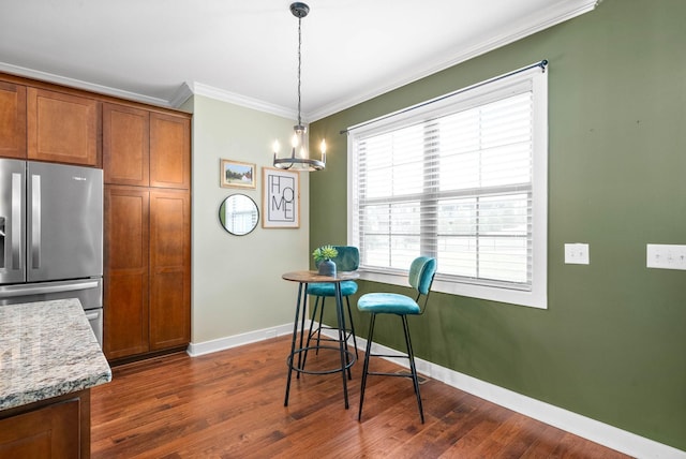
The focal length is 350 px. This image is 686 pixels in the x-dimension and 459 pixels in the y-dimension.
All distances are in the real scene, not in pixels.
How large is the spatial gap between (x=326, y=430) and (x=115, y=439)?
125 centimetres

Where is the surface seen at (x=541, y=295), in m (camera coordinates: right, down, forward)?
(1.28, 0.43, 2.24)

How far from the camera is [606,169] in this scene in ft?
6.56

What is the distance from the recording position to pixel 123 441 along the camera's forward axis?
203cm

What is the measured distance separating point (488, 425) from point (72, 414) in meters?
2.22

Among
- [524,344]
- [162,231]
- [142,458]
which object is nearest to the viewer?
[142,458]

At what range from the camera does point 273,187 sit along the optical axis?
3973 millimetres

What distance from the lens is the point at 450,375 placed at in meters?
2.73

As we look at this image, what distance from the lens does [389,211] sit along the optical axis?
3.35 m

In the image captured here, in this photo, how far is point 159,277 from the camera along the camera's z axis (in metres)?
3.27

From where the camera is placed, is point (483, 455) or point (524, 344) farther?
point (524, 344)

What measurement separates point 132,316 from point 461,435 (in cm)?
284

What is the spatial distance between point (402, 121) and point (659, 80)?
1.76m

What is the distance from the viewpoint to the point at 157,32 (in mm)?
2482

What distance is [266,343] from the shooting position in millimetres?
3727

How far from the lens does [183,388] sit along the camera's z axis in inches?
106

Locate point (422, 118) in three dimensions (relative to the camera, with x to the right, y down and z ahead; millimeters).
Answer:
(689, -957, 2990)

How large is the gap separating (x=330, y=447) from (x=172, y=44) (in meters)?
3.00

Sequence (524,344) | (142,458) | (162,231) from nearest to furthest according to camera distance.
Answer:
(142,458) < (524,344) < (162,231)

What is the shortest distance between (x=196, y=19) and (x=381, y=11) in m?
1.24

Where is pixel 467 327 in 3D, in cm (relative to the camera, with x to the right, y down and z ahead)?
(95, 74, 263)

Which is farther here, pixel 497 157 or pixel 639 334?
pixel 497 157

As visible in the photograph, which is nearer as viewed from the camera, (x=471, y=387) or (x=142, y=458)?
(x=142, y=458)
